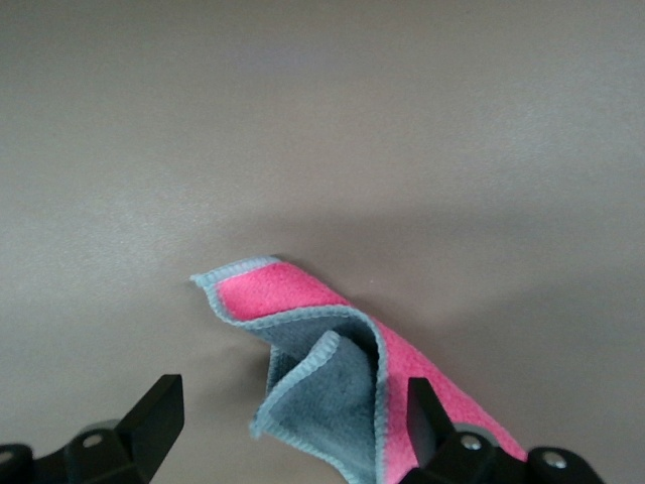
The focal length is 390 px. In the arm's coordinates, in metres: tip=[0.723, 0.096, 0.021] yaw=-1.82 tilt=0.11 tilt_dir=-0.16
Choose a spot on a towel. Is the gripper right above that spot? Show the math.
Towel: pixel (337, 378)
Spot straight below the gripper: (299, 385)
Error right in the image ≈ 0.016 m
Error up in the image ≈ 0.006 m
Image right, in the arm's axes = (cos(yaw), sin(yaw)) = (cos(-1.82), sin(-1.82)) = (-0.247, -0.969)
Image up, in the arm's axes = (-sin(yaw), cos(yaw)) = (0.969, -0.247)
Move = error right × image right + error up × image up = 0.016 × (-0.247, -0.969) + 0.006 × (0.969, -0.247) = (0.002, -0.017) m
New position = tip + move = (0.723, 0.096) + (0.002, -0.017) = (0.725, 0.079) m
Distance to move = √(0.002² + (-0.017)²) = 0.017 m
Lined up (within 0.02 m)? 0.017 < 0.02, so yes
